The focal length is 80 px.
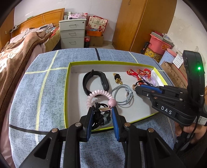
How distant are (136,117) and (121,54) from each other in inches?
9.85

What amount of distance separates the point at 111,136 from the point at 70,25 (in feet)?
4.134

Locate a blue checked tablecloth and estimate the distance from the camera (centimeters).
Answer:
[38,90], 14.4 centimeters

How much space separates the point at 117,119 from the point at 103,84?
9.3 centimetres

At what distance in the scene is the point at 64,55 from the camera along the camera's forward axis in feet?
0.788

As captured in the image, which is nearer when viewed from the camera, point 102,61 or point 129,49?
point 102,61

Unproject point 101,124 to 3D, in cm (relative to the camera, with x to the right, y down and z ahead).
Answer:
(0.0, 5.5, 11.5)

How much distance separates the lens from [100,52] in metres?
0.279

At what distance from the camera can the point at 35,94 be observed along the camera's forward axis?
136 mm

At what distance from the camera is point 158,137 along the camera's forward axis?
0.166 feet

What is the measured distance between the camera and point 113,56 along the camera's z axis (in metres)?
0.273

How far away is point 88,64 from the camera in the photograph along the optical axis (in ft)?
0.614

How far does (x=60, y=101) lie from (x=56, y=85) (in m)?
0.045

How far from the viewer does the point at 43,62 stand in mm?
202

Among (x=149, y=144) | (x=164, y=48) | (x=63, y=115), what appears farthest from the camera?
(x=164, y=48)

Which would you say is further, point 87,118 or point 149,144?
point 87,118

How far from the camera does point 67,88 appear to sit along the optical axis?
136 mm

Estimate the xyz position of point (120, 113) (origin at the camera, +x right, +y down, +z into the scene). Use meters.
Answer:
(0.036, 0.048, 0.149)
